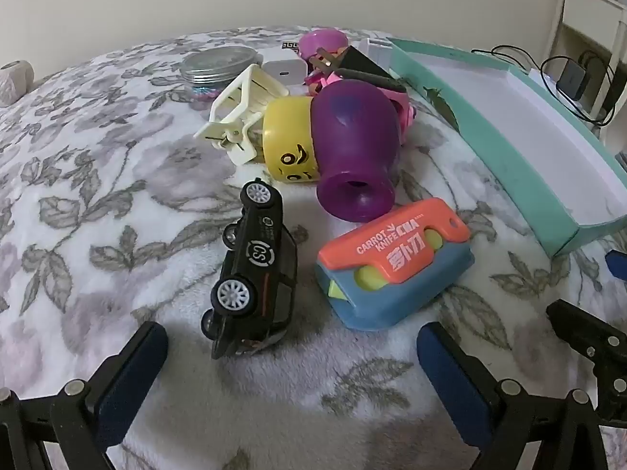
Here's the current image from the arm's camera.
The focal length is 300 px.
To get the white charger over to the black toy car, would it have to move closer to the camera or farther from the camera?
closer
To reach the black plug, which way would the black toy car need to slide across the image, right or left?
right
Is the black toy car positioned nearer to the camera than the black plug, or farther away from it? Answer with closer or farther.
closer
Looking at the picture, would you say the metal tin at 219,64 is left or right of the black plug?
left
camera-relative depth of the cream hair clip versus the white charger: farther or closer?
closer
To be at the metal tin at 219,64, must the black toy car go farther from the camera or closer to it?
farther
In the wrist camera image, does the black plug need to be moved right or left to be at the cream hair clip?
left
